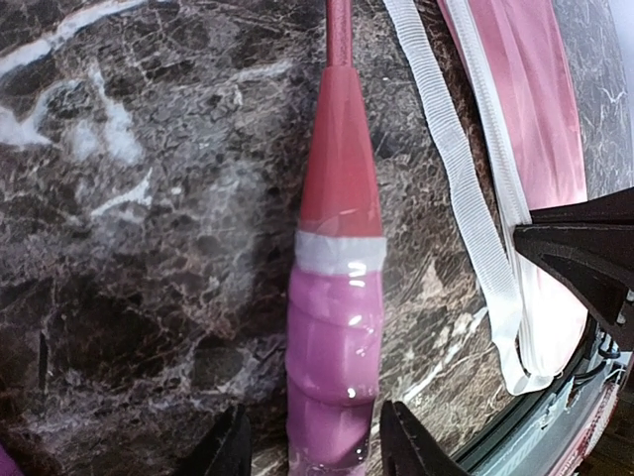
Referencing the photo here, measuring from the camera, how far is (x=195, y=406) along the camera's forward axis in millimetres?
88

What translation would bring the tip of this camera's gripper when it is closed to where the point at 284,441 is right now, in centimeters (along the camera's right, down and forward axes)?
(-1.1, 1.7, 1.3)

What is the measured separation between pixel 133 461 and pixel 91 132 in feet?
0.310

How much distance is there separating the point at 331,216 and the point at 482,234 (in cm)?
9.3

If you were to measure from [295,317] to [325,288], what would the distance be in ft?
0.039

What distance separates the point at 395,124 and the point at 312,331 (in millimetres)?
72

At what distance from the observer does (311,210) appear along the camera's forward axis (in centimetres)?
7.8

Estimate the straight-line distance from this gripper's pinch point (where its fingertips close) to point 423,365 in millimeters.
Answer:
61

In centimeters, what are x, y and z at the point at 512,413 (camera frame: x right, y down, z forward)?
(15.5, 13.1, 20.2)

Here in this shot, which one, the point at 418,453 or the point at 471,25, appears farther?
the point at 471,25

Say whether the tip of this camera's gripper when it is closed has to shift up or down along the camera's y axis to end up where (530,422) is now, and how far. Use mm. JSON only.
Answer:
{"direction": "down", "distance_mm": 108}

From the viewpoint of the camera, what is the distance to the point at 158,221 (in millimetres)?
77

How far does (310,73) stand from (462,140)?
0.225ft

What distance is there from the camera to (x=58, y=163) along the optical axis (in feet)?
0.207

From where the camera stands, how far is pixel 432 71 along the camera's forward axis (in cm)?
11.1

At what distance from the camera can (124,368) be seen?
77 millimetres

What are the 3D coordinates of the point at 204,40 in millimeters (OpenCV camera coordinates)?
(-27, -51, 75)

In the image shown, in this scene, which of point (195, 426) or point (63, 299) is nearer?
point (63, 299)

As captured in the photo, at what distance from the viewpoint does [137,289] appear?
0.077m

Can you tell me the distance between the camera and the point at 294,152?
0.300ft

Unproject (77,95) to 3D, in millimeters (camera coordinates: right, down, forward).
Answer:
(-55, -34, 63)

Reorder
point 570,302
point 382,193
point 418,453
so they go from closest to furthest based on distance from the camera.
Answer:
point 418,453 < point 382,193 < point 570,302

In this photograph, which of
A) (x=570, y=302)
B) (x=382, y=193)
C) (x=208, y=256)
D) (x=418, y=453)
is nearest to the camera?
(x=418, y=453)

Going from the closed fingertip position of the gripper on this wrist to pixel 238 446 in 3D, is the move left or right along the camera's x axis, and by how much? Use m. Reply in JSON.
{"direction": "left", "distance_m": 0.019}

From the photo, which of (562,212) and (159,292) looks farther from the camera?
(562,212)

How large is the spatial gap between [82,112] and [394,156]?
9.3 cm

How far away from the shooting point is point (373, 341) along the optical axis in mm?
82
